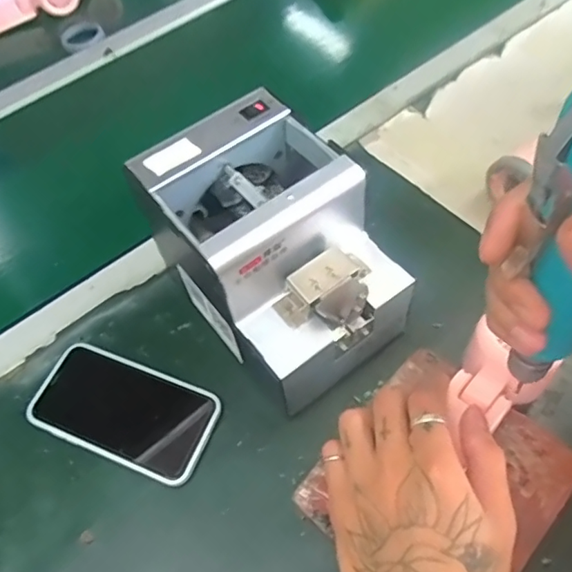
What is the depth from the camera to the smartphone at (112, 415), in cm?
43.2
